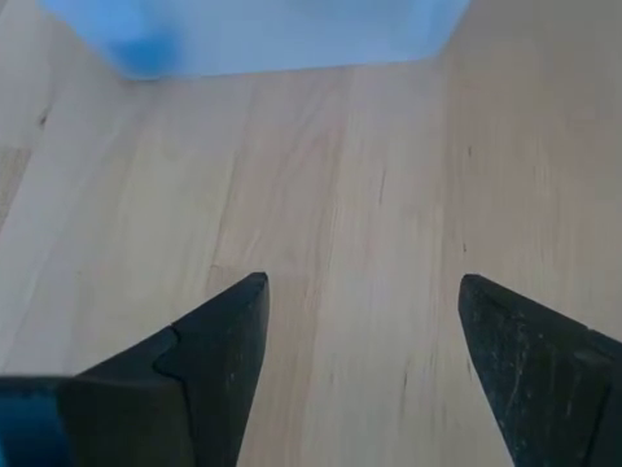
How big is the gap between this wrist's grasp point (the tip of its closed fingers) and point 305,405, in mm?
68

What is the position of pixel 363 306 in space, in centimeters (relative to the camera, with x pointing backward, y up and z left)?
(-16.8, -2.9, -2.1)

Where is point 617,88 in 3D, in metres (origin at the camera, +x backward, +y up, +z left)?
(-0.199, 0.071, -0.150)

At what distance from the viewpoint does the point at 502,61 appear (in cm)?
20.6

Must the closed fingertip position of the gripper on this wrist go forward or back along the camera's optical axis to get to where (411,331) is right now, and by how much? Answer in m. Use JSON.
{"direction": "forward", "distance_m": 0.055}

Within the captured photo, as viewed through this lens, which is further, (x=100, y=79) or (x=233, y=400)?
(x=100, y=79)

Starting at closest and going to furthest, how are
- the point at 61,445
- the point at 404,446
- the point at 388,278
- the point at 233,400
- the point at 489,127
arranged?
the point at 61,445 < the point at 233,400 < the point at 404,446 < the point at 388,278 < the point at 489,127

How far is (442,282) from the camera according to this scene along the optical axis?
0.170 m

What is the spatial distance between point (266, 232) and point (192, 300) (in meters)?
0.041

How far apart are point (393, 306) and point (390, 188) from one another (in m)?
0.052

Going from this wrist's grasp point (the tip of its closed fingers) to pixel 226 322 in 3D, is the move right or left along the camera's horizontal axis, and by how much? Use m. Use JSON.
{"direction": "left", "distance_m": 0.030}

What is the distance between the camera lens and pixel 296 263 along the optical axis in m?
0.174

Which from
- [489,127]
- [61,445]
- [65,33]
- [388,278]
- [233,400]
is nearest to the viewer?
[61,445]

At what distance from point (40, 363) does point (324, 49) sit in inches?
7.03

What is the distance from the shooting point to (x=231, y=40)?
0.614 ft

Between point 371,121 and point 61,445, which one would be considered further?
point 371,121

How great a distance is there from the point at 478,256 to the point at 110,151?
0.560 feet

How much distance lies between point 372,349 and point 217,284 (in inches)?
2.66

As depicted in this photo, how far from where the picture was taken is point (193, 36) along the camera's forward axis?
0.600 ft

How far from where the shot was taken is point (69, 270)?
0.176m

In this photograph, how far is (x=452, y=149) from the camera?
190 millimetres

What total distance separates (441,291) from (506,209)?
4.8 centimetres

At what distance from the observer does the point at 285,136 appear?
0.195 m

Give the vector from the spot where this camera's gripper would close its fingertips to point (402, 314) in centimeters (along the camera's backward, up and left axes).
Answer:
(-5.7, -1.4, -2.3)

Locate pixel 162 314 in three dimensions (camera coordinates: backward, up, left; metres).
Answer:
(-0.169, -0.032, 0.059)

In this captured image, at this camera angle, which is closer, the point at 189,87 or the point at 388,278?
the point at 388,278

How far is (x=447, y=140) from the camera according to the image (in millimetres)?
192
